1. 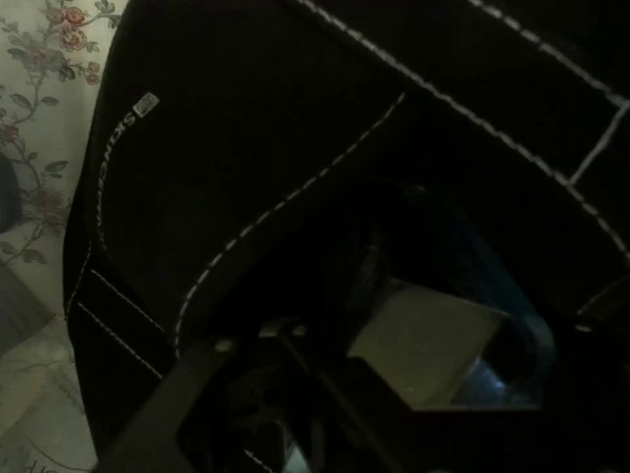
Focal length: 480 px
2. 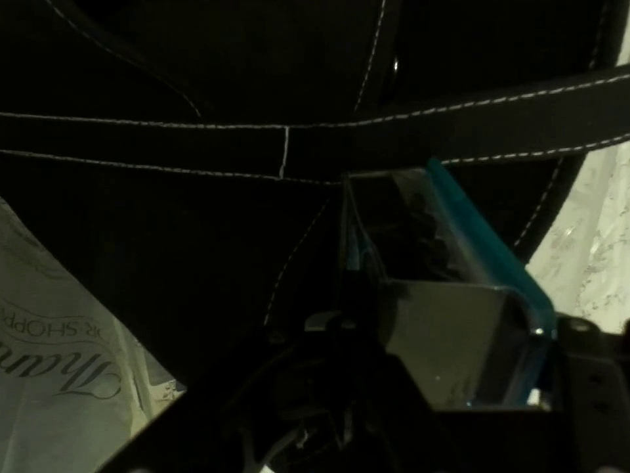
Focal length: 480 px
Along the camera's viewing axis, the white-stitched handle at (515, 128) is 17.2 cm out.
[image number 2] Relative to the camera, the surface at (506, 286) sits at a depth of 12.9 cm.
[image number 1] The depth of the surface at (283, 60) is 14.9 cm.
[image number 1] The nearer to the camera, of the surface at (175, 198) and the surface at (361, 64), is the surface at (361, 64).
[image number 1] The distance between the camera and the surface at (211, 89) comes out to 16.5 cm.
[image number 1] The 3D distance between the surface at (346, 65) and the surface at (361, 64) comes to 0.5 cm.
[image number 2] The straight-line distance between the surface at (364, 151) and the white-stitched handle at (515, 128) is 5.8 cm.
